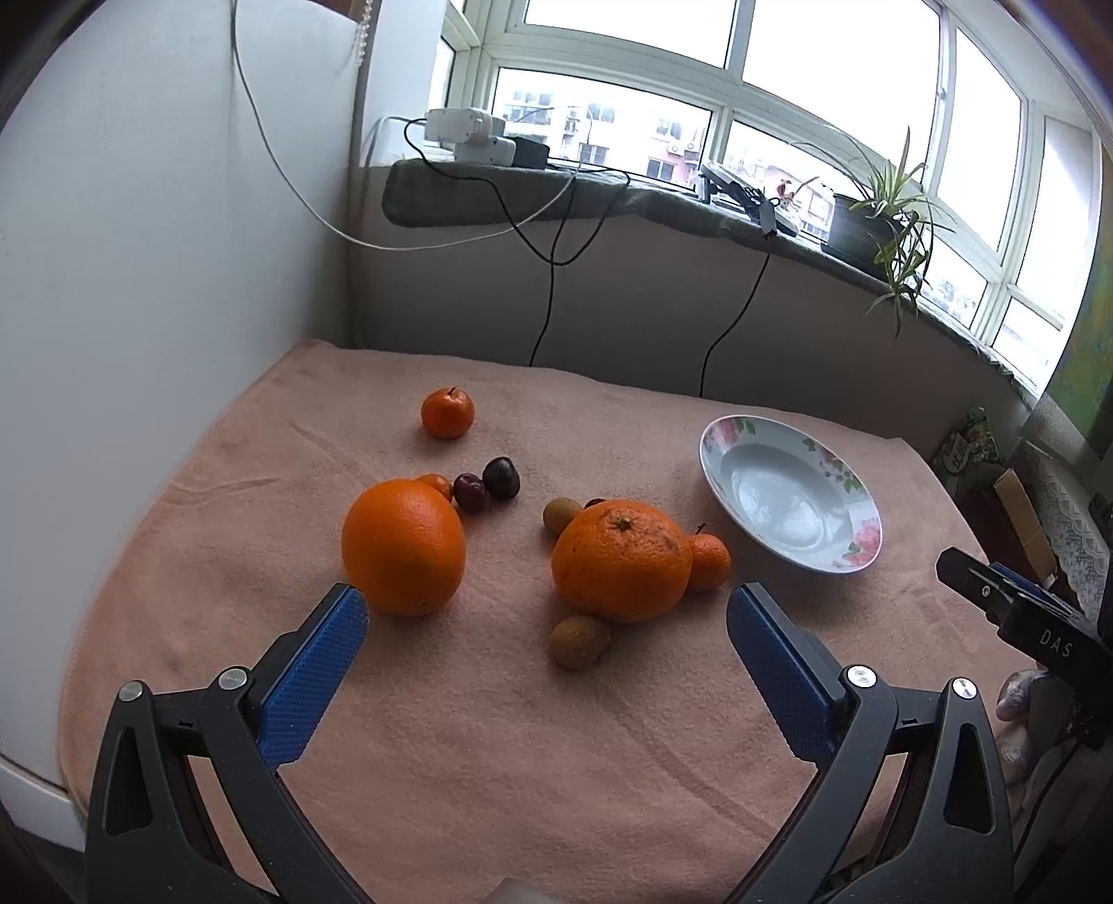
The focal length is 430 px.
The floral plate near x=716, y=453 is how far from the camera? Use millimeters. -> 325 mm
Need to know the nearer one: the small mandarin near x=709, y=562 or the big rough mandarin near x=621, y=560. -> The big rough mandarin
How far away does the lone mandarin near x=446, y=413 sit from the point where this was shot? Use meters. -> 0.307 m
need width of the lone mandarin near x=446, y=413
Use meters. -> 0.042 m
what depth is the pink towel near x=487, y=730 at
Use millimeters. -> 166 mm
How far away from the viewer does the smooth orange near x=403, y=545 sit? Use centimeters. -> 17.9 cm
